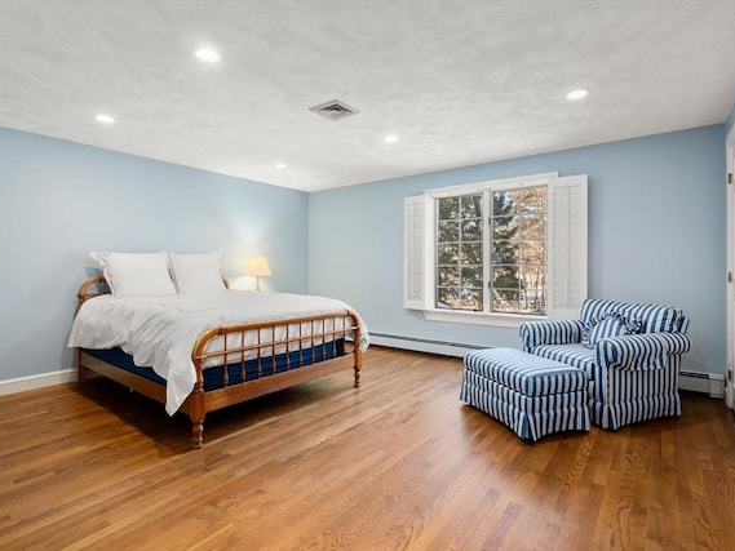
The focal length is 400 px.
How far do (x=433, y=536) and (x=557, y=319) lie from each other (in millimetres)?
2975

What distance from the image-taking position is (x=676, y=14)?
6.31ft

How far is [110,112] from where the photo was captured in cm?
319

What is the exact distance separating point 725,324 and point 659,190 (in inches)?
50.1

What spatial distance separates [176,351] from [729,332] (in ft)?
13.8

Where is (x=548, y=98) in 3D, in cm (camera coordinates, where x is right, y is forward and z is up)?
(132, 288, 129)

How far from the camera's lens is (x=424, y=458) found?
94.4 inches

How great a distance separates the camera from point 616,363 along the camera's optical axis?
273 centimetres

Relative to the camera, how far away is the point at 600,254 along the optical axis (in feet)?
12.8

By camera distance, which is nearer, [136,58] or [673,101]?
[136,58]

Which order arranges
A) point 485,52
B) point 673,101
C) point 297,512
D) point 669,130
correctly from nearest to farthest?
1. point 297,512
2. point 485,52
3. point 673,101
4. point 669,130

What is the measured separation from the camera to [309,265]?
21.3 feet

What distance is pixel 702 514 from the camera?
5.95 ft

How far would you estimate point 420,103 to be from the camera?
299cm

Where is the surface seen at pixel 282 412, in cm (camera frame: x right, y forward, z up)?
(-68, 318, -109)

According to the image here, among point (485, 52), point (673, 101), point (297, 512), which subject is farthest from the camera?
point (673, 101)

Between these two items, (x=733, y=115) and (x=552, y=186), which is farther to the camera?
(x=552, y=186)

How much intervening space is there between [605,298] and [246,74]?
3.70 meters

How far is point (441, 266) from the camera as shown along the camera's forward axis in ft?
17.0

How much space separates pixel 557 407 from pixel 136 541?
246 centimetres

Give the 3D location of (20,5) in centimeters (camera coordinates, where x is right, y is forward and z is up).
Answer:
(-164, 190, 128)

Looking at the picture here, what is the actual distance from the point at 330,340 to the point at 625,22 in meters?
3.00
